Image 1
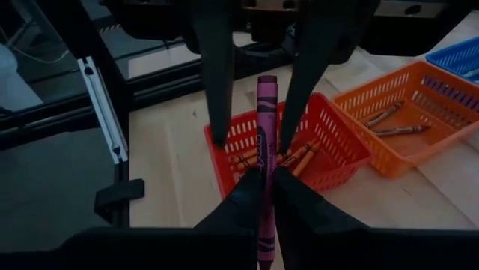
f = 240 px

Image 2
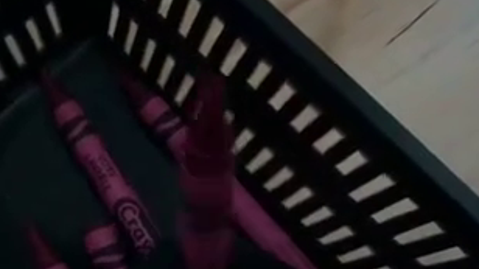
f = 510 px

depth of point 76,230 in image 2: 5.1 in
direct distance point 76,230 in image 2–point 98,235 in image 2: 0.3 in
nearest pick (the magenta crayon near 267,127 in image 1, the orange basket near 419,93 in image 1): the magenta crayon
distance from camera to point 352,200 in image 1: 10.4 in
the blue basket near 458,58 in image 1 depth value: 13.7 in
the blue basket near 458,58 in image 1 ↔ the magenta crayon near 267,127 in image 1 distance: 16.0 in
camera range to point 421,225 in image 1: 9.4 in
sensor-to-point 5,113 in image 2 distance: 5.3 in
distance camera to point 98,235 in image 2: 5.0 in
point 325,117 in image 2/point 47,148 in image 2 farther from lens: point 47,148 in image 2
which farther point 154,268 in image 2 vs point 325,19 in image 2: point 325,19 in image 2
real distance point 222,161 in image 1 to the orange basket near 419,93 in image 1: 11.3 in
